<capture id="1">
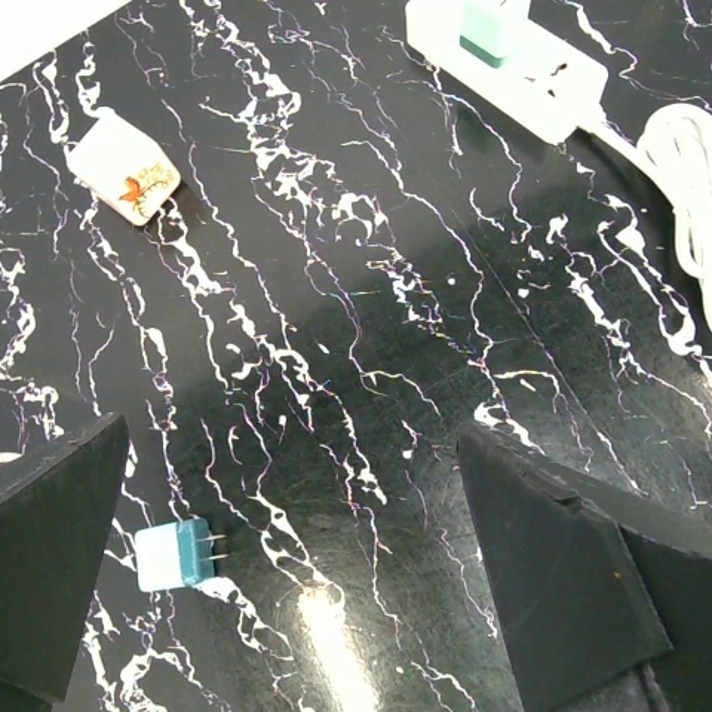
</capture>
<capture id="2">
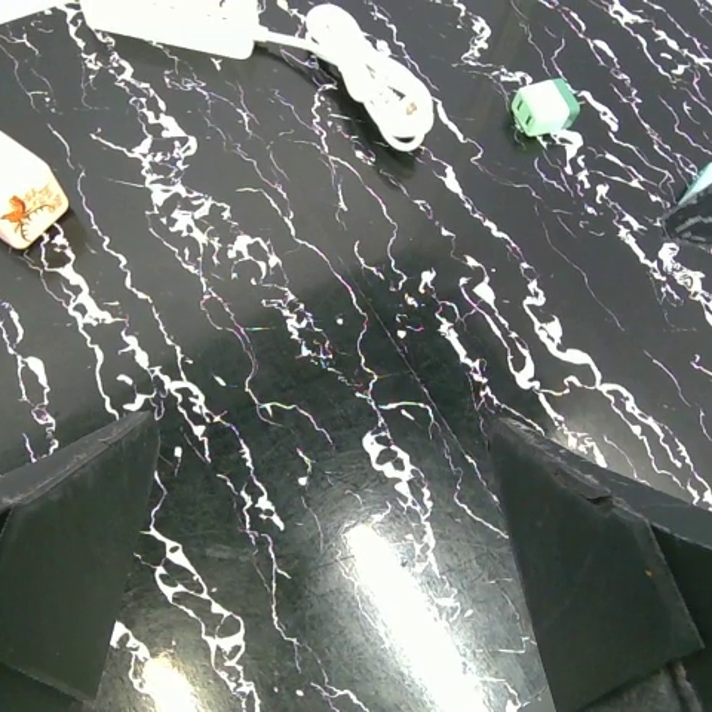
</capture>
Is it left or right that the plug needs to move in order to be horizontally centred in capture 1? left
